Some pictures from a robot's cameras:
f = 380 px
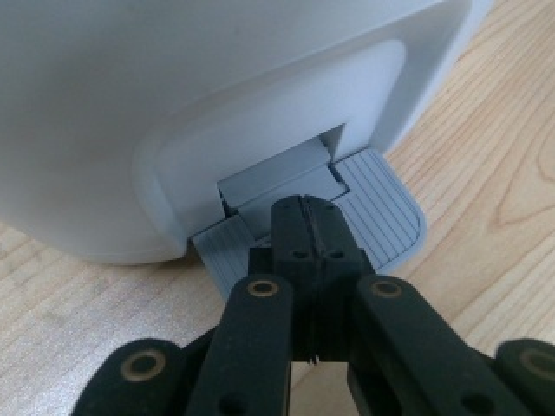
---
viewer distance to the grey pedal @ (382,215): 0.12 m
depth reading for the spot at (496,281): 0.12 m
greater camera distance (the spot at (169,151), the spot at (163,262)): the spot at (163,262)
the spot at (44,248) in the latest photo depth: 0.12 m
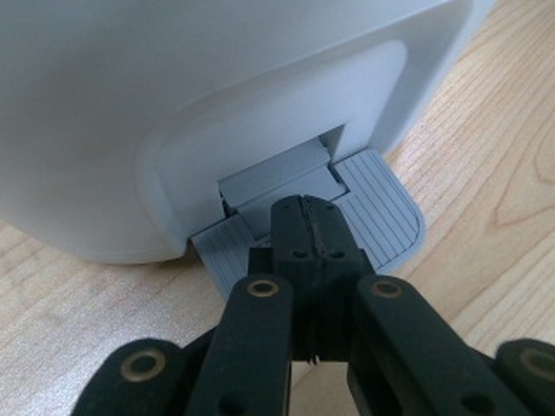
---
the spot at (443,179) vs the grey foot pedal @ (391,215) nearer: the grey foot pedal @ (391,215)
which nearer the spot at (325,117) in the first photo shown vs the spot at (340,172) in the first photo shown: the spot at (325,117) in the first photo shown
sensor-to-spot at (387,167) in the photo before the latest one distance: 0.13 m
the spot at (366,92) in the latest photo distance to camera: 0.10 m
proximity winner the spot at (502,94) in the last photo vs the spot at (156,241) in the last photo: the spot at (156,241) in the last photo
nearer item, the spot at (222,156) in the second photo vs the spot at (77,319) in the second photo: the spot at (222,156) in the second photo
